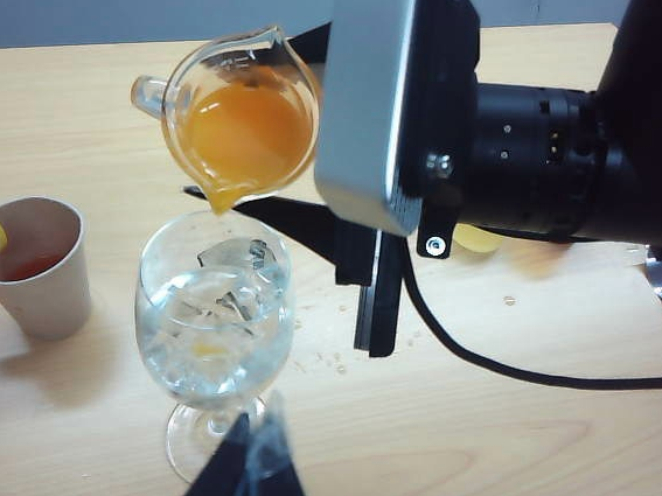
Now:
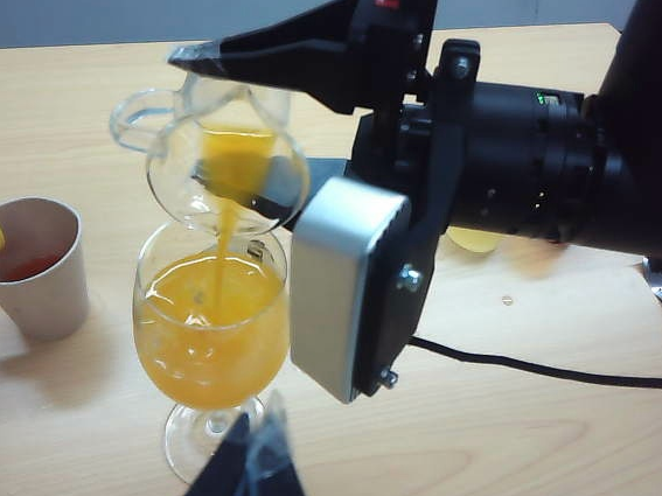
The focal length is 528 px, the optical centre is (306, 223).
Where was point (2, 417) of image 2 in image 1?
[4, 416]
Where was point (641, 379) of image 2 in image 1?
[643, 380]
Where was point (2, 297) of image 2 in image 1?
[4, 296]
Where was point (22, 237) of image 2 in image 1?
[24, 236]
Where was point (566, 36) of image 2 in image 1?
[567, 37]
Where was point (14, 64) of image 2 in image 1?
[15, 64]
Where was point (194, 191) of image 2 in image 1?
moved
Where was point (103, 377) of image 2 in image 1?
[104, 377]
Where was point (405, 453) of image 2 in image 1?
[407, 453]
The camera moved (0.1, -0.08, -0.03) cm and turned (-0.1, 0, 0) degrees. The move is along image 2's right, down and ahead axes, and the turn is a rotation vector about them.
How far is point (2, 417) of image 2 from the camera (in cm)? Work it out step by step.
Match in image 1: (4, 416)
Lens distortion: small
With the camera's turn undone = (4, 416) rotated by (0.1, 0, 0) degrees = (4, 415)
Shift in x = 4 - 2 = 2 px, too small to triangulate
Depth ≈ 36.8 cm
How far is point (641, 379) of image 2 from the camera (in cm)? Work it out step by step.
Match in image 1: (643, 380)
Lens distortion: small
With the camera's turn undone = (643, 380) rotated by (0.1, 0, 0) degrees = (643, 379)
Shift in x = 643 - 641 = 2 px, too small to triangulate
Depth ≈ 44.6 cm
